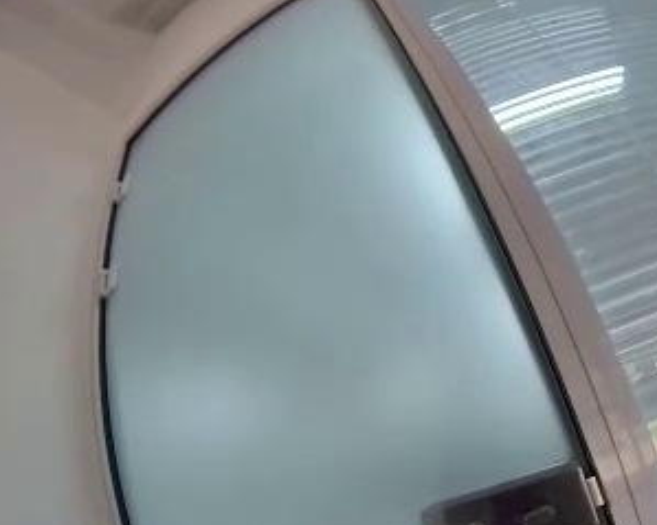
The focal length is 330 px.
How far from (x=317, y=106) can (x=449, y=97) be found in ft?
0.873

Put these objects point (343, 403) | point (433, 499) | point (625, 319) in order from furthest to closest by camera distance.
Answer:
point (343, 403) > point (433, 499) > point (625, 319)

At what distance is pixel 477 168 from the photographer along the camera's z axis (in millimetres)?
380

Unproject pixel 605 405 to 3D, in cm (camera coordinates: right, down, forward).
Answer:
(23.5, 11.3, 20.1)

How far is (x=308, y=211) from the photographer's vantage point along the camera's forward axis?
1.753 feet

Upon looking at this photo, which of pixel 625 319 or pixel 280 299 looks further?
pixel 280 299

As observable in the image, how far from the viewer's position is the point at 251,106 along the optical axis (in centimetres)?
78.9

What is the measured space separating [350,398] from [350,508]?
0.132m

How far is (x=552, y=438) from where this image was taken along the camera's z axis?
0.759 ft

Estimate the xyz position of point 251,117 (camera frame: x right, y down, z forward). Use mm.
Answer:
(-170, -303, 765)

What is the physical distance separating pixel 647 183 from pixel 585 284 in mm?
151

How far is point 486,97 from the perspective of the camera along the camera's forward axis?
42.4cm

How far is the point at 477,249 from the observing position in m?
0.359

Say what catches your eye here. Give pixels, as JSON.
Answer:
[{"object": "handle", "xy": [515, 517]}]

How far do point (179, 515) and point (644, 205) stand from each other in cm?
82.1

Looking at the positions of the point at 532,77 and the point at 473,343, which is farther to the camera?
the point at 532,77

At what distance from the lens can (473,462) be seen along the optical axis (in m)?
0.268

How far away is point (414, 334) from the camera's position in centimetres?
36.1
